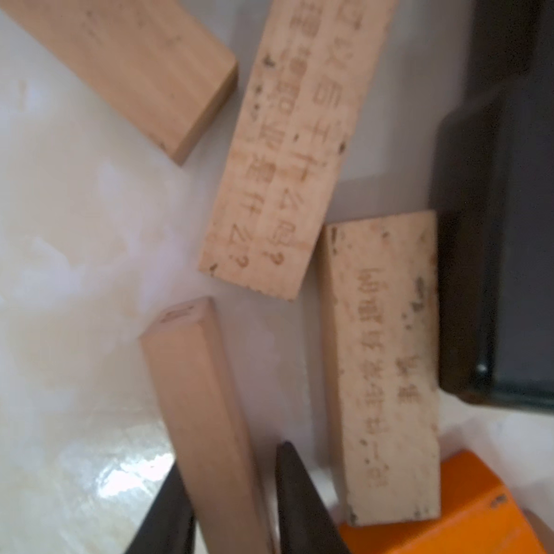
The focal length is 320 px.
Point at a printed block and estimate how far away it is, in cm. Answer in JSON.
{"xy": [378, 367], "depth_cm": 7.7}
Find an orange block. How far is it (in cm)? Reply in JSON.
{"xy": [449, 511], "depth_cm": 8.5}
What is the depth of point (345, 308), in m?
0.074
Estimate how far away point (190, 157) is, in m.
0.083
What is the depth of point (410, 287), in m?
0.073
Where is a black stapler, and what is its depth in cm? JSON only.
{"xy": [535, 245], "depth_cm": 6.0}
